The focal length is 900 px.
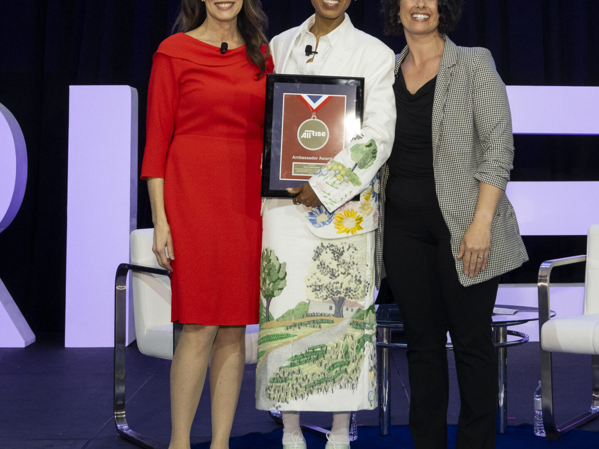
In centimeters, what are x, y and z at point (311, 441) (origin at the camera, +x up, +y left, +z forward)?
(-73, -4, 304)

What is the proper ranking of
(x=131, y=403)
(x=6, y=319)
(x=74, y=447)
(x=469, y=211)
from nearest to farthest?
(x=469, y=211) < (x=74, y=447) < (x=131, y=403) < (x=6, y=319)

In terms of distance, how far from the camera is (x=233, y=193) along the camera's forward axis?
94.1 inches

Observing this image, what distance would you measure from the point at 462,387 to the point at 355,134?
0.74m

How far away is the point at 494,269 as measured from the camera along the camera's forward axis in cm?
236

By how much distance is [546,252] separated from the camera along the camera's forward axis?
590 centimetres

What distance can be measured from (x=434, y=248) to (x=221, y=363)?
0.67 metres

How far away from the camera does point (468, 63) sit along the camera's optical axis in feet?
7.84

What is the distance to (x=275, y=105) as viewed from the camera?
2.31 m

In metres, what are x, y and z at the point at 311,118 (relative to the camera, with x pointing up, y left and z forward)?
(0.27, -0.03, 2.32)

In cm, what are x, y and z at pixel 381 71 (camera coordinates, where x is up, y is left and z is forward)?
(40, -22, 237)

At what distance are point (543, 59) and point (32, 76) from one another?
335 cm

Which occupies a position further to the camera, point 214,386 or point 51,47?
point 51,47

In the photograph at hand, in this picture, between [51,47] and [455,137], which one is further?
[51,47]

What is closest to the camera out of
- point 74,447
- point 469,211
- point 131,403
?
point 469,211

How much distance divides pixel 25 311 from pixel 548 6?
3.95 metres

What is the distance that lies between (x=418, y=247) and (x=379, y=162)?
26 centimetres

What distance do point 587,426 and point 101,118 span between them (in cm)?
323

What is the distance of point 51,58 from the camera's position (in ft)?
19.2

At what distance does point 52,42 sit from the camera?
19.2ft

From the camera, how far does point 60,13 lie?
5.89 meters

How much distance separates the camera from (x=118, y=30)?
5.90 meters

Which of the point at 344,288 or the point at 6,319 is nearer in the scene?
the point at 344,288
